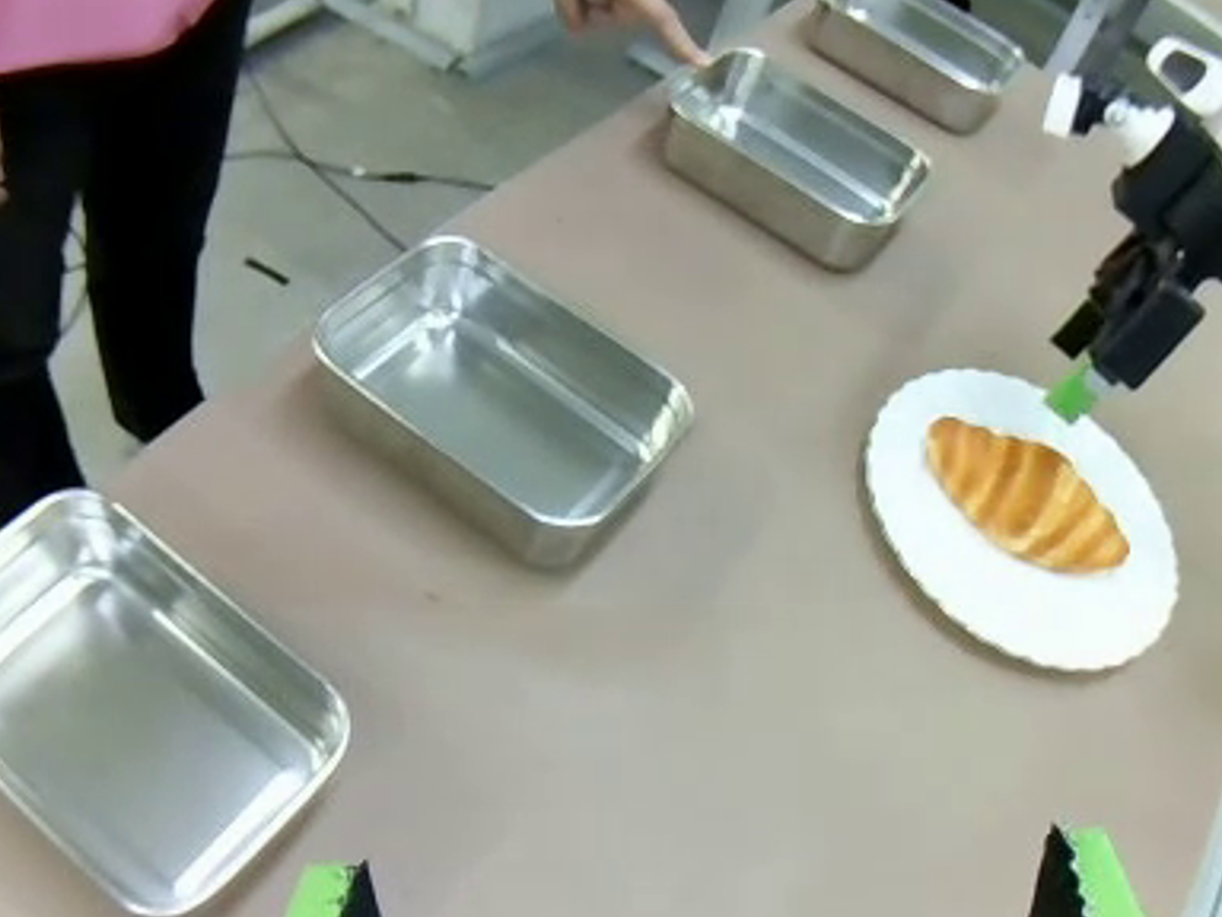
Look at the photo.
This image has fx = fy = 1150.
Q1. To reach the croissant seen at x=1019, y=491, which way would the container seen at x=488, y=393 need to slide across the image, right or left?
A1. Right

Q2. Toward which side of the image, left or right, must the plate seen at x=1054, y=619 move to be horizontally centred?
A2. Left

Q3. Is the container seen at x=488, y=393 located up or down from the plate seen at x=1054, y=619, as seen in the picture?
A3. Up

